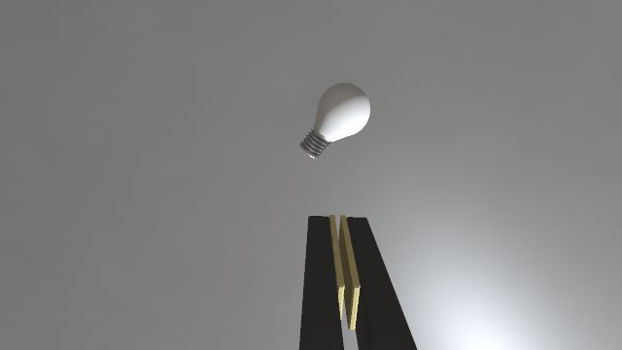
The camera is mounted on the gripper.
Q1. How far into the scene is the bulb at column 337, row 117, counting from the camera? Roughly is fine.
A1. roughly 8 inches

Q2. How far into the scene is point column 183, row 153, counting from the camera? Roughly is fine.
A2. roughly 10 inches

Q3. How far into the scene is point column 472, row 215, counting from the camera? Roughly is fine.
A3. roughly 11 inches

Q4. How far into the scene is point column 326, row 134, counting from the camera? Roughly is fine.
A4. roughly 8 inches

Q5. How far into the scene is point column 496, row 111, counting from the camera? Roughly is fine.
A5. roughly 9 inches

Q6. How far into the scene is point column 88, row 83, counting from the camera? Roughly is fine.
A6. roughly 9 inches

